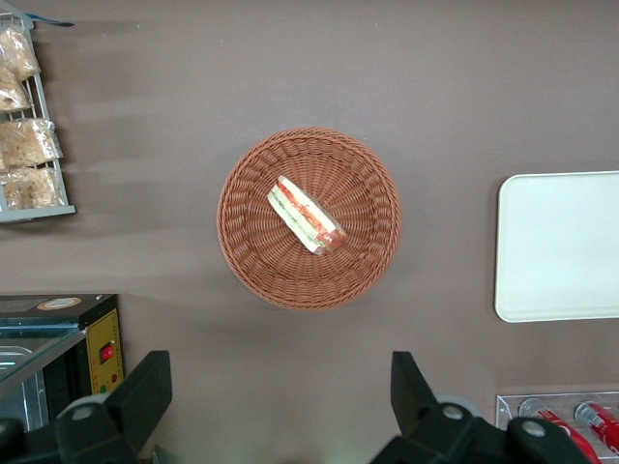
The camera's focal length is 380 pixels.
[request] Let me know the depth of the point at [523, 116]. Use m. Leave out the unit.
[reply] 0.601
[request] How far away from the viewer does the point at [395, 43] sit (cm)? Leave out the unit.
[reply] 58.2
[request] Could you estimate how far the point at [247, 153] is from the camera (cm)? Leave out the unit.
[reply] 57.2
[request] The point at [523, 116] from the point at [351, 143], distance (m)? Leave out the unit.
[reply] 0.293
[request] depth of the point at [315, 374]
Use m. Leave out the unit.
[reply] 0.663
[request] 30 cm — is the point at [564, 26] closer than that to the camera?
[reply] No.
